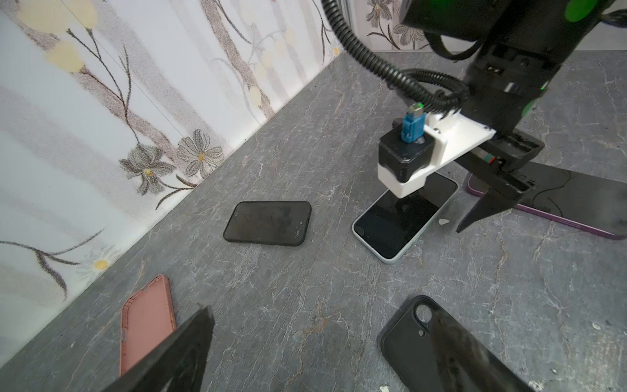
Query: How much left-right adjustment before the fingers are lined up with the purple-edged phone located at <580, 200>? No need to be exact.
Result: right by 0.30 m
Query: i need the depth for the purple-edged phone located at <580, 200>
No need to be exact.
Result: about 0.25 m
